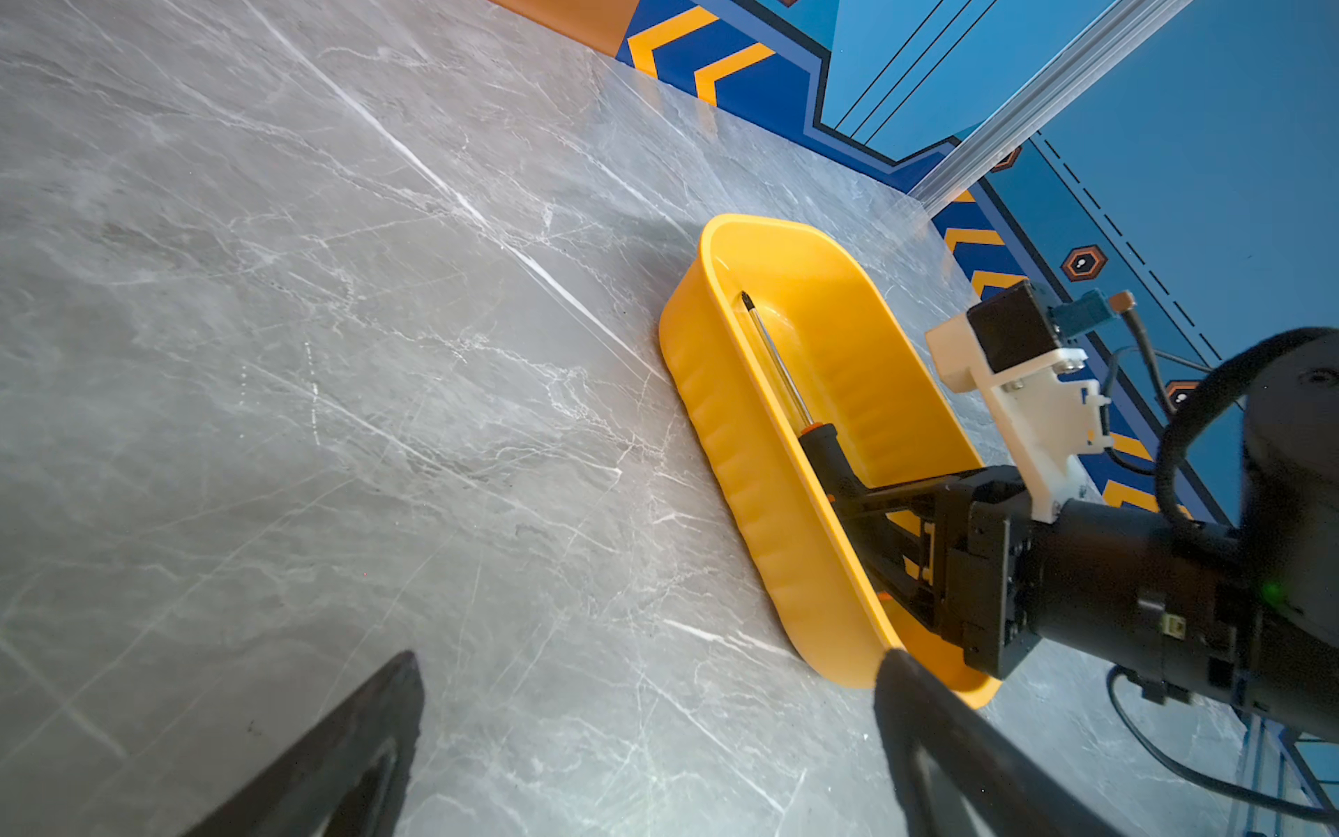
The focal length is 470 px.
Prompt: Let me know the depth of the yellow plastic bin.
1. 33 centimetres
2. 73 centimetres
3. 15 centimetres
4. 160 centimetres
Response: 1. 33 centimetres

